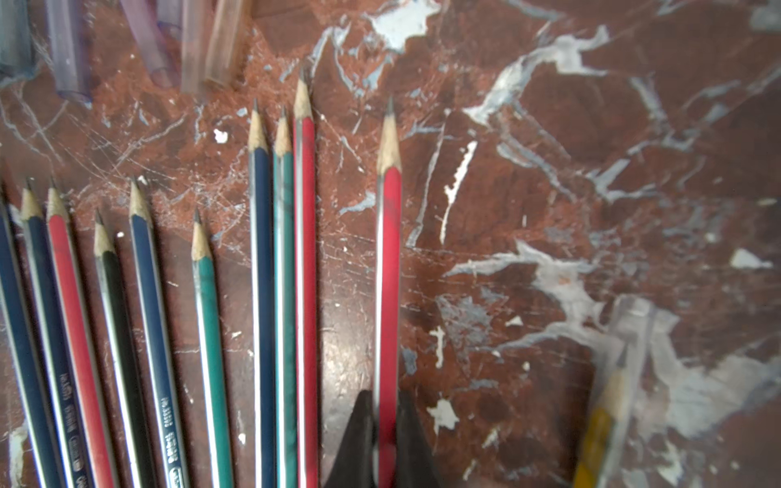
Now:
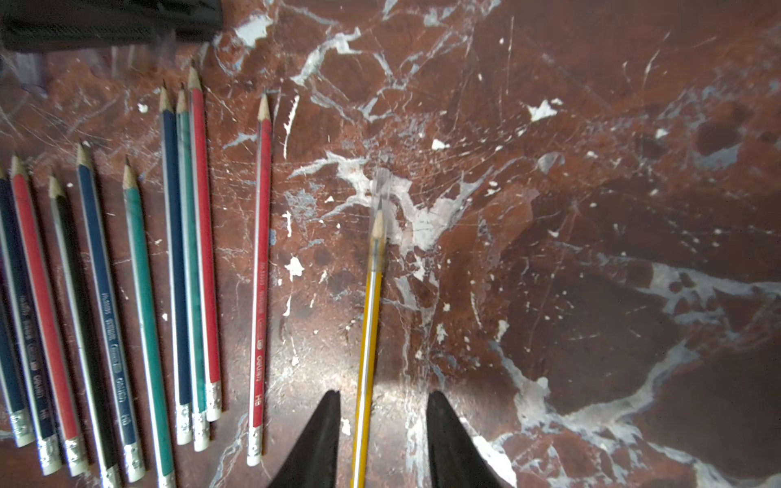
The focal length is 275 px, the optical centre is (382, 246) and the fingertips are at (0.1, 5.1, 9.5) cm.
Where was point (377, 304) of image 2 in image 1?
out of view
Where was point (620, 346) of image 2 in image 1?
out of view
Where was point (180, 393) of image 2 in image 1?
out of view
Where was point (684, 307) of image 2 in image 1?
out of view
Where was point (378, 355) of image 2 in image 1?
out of view
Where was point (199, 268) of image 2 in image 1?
[299, 392]
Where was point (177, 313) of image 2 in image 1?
[263, 448]
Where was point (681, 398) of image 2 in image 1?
out of view
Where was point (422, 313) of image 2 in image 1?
out of view
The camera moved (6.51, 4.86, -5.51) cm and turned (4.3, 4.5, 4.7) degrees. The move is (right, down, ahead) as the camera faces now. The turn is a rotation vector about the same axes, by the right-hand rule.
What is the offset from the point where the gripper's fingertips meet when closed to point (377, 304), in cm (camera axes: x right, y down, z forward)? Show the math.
In image 1: out of view, so can't triangulate
Depth ≈ 13.9 cm
Right of the camera ≈ -0.2 cm
Down from the camera ≈ 2.7 cm
Offset = (right, down, depth) - fingertips = (-0.2, 2.7, 13.9) - (0.1, 5.1, 9.5) = (-0.3, -2.4, 4.4) cm
Between the fingers? no
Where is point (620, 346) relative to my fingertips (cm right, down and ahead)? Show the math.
In image 1: out of view, so can't triangulate
Depth ≈ 12.5 cm
Right of the camera ≈ 10.9 cm
Down from the camera ≈ 4.3 cm
Offset = (right, down, depth) - fingertips = (10.9, 4.3, 12.5) - (0.1, 5.1, 9.5) = (10.8, -0.8, 3.0) cm
Between the fingers? no
